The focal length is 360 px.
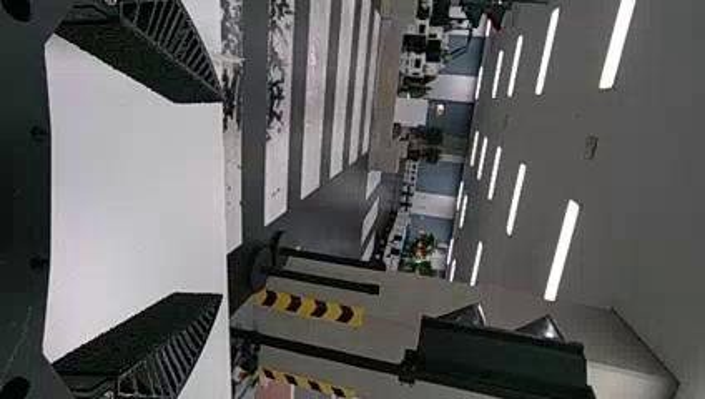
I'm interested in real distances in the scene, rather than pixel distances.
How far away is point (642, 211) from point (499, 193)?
5.03 meters

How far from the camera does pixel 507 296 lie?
9.629ft

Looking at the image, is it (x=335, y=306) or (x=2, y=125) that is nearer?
(x=2, y=125)

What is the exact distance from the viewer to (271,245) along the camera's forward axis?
2.83 m

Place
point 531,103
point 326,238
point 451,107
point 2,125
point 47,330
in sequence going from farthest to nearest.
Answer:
point 451,107 → point 531,103 → point 326,238 → point 47,330 → point 2,125

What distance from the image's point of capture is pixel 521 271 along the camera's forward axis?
535.1 cm

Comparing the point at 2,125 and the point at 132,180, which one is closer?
the point at 2,125

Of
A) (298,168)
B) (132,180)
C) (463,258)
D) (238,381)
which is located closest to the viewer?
(132,180)

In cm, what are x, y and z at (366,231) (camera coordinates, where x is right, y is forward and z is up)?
(29.6, 767.1, -72.4)

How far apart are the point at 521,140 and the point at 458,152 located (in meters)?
6.64

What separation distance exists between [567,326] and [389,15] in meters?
5.39

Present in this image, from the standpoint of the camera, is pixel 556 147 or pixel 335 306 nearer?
pixel 335 306

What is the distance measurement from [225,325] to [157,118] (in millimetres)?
425

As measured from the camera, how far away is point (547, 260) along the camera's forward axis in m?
4.36

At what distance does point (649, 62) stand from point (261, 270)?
11.244 feet

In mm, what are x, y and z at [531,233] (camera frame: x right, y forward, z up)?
(2568, 5166, -515)

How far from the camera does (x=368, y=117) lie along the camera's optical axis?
19.835 ft

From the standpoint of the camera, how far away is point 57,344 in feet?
1.22

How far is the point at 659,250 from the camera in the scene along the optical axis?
242.2cm

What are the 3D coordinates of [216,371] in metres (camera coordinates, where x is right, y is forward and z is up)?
(-0.266, 0.702, -0.341)

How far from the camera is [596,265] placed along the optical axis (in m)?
3.22

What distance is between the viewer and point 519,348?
160.1 centimetres

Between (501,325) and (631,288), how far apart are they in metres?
1.05
